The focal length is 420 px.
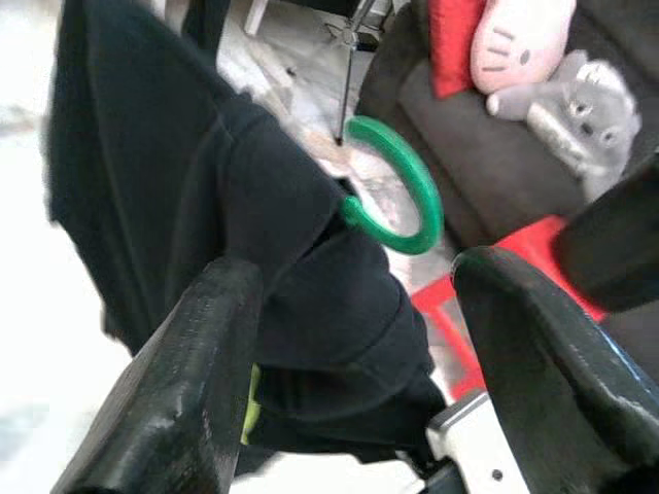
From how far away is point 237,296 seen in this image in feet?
0.25

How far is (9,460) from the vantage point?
64.0cm

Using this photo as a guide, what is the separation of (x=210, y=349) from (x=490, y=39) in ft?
4.22

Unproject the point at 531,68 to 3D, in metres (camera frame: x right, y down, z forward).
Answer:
(0.562, -0.501, 1.170)

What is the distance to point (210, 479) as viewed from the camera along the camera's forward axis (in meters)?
0.06

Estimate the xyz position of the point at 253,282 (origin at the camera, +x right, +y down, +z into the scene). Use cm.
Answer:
(-1.7, 0.8, 8.7)

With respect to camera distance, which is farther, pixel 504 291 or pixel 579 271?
pixel 579 271

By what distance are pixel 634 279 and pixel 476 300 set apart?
0.95 meters

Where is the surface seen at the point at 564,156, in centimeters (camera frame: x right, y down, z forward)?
(65.9, -25.2, 117.7)

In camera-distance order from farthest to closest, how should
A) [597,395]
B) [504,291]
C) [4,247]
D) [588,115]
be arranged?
1. [588,115]
2. [4,247]
3. [504,291]
4. [597,395]

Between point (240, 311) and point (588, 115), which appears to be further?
point (588, 115)

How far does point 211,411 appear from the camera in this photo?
0.06 metres

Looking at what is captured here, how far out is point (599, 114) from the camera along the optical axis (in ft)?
3.66

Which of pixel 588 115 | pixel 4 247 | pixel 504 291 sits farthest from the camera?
pixel 588 115

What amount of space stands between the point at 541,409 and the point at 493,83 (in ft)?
4.25

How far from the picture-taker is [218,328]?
0.216ft

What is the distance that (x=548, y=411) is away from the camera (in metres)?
0.07

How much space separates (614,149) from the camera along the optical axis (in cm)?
112.4

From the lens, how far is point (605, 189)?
116.4 cm

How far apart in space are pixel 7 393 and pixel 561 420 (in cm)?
86.5

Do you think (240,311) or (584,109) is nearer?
(240,311)

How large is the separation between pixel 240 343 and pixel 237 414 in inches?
0.50

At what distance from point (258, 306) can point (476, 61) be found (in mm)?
1281
